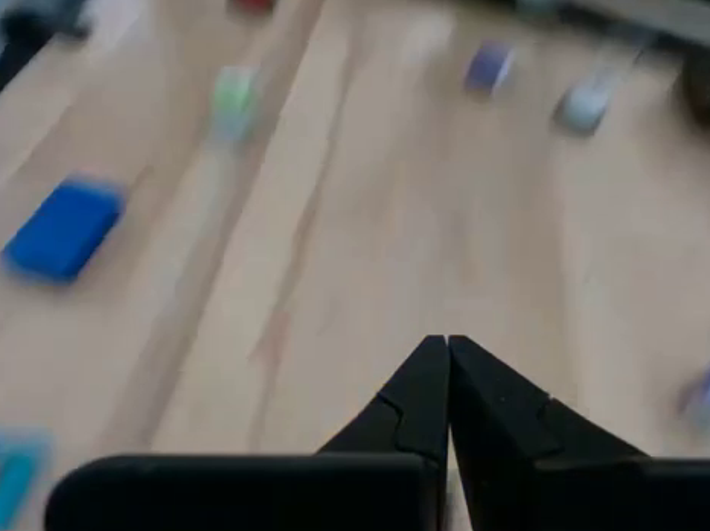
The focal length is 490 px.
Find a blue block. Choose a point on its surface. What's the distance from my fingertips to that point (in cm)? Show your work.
Where the fingertips would meet: pixel (444, 353), depth: about 10.9 cm
Blue block: pixel (54, 244), depth: about 26.9 cm
Ahead = object depth - fingertip depth = 26.9 - 10.9 = 16.0 cm
Right of the fingertips: about -19.9 cm
Down from the fingertips: about -3.3 cm
Total distance = sqrt(ahead^2 + right^2 + down^2) = sqrt(16.0^2 + (-19.9)^2 + (-3.3)^2) = 25.7 cm
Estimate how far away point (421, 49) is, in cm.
49.4
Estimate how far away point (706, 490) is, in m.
0.035
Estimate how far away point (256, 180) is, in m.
0.348
